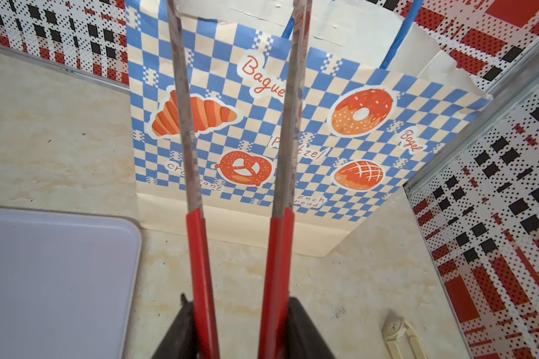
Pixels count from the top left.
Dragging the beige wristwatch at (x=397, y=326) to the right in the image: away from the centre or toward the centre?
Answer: Away from the centre.
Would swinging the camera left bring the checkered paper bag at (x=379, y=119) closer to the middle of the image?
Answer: No.
